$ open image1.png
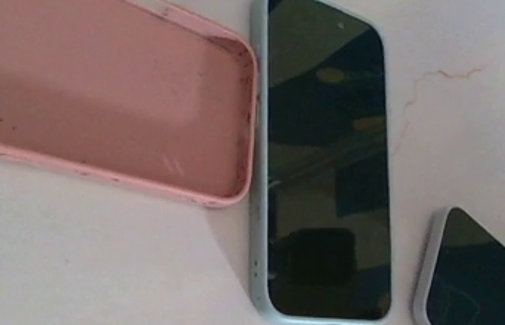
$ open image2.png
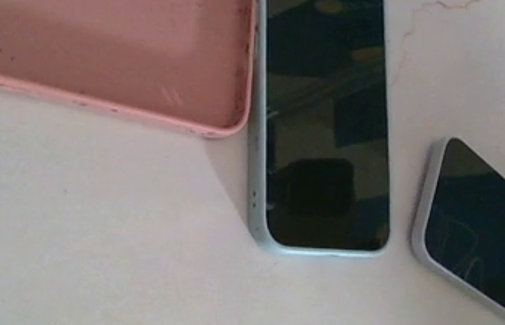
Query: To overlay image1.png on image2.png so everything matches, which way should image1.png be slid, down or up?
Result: Up.
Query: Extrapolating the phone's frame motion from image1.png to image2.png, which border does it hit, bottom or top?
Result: Top.
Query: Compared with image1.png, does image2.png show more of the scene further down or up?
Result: Down.
